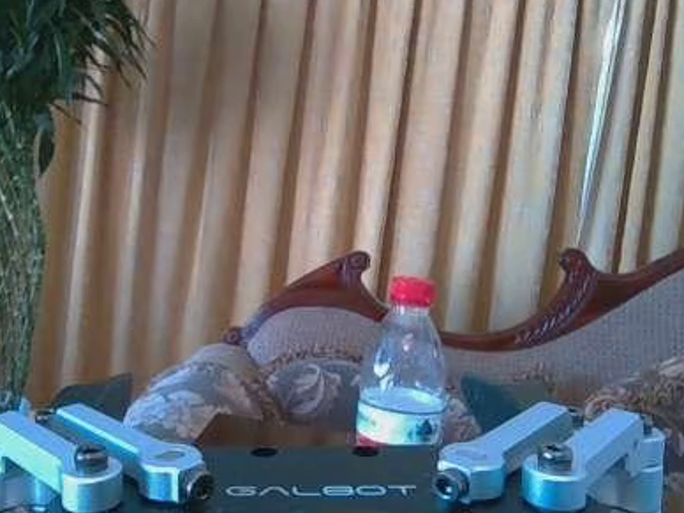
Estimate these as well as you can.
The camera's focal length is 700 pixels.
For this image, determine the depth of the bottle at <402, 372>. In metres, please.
Around 0.510m
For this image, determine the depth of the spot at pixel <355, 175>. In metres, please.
Around 2.480m
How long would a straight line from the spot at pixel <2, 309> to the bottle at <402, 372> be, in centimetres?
Around 172.1cm
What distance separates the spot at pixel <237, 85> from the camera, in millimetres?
Around 2452mm
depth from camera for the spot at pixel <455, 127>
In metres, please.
Around 2.432m
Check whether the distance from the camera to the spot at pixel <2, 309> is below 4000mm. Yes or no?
Yes
